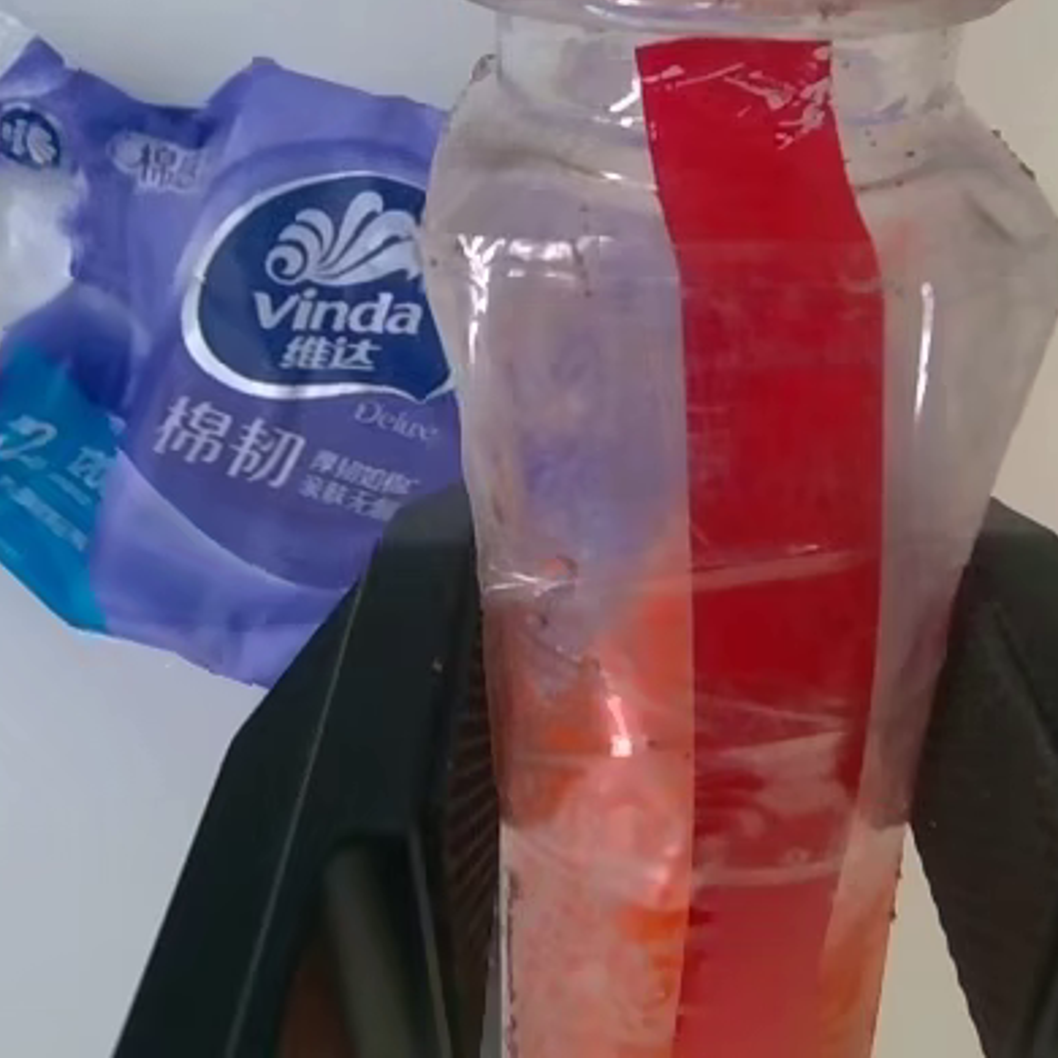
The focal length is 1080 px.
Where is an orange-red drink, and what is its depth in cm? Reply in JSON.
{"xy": [606, 869], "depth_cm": 7.8}
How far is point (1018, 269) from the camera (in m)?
0.07
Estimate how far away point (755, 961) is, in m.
0.08
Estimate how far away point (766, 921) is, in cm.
7.9
